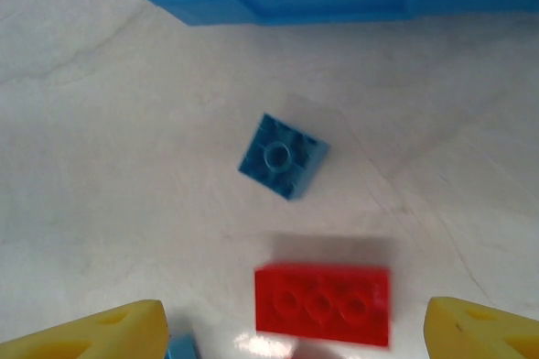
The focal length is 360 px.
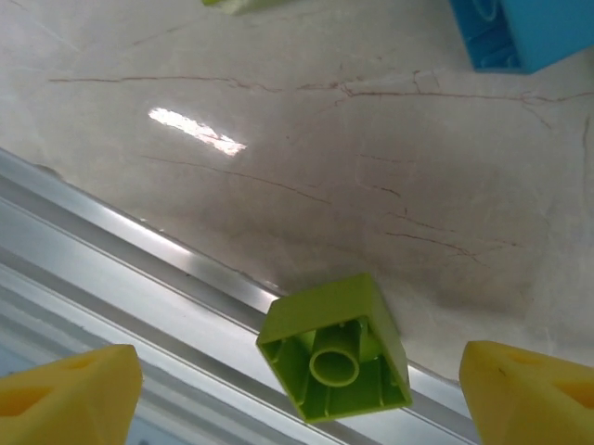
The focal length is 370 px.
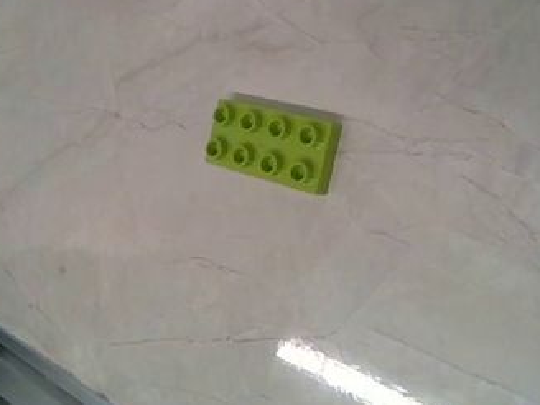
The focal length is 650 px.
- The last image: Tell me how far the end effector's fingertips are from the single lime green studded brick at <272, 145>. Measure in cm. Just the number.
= 19.9
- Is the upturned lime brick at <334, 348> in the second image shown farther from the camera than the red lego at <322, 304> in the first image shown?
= No
